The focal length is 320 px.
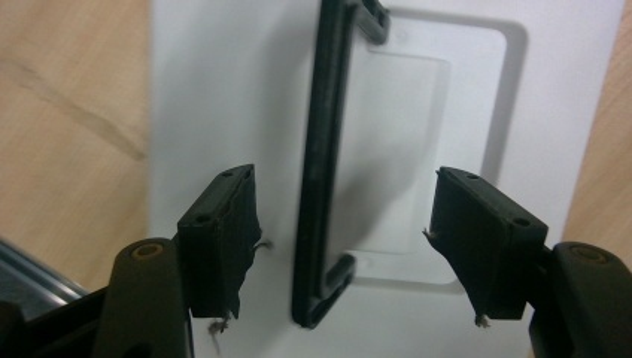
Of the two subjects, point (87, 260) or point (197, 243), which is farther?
point (87, 260)

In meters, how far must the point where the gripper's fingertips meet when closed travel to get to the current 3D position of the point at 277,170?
0.056

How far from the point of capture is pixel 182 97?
15.4 cm

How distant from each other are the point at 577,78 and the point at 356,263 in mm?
134

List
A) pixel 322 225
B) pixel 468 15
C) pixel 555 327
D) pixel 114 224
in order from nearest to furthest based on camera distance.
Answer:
pixel 555 327
pixel 322 225
pixel 468 15
pixel 114 224

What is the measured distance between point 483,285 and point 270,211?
10.7cm

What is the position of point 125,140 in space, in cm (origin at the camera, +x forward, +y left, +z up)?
(15.9, 9.4, 1.9)

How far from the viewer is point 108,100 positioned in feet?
0.509

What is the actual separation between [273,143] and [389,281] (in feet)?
0.300

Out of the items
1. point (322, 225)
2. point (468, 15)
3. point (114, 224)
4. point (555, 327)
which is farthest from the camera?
point (114, 224)

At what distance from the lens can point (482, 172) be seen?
15.7cm

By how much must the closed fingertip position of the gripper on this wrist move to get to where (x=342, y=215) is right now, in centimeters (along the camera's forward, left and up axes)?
(4.7, -0.3, -1.0)

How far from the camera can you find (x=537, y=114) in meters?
0.151

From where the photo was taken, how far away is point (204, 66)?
0.497 feet

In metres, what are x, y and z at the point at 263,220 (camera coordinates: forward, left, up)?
(0.164, 0.027, -0.021)

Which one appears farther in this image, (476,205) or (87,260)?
(87,260)

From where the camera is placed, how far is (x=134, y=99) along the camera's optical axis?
155mm

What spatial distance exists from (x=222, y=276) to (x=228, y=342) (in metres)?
0.126

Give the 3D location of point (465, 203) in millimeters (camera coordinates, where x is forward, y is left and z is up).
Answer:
(86, -40, -6)

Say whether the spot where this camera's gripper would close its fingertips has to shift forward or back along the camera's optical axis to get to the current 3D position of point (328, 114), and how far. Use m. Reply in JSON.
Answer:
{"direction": "back", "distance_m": 0.032}

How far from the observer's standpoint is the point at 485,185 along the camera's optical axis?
8.9cm

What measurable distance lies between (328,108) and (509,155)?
11.7 centimetres

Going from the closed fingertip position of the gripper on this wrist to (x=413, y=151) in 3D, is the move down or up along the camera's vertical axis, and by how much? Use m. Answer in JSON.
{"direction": "up", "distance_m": 0.021}

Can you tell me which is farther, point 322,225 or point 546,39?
point 546,39

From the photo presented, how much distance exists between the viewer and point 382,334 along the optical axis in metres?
0.172

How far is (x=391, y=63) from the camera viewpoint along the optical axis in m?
0.147

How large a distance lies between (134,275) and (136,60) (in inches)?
4.98
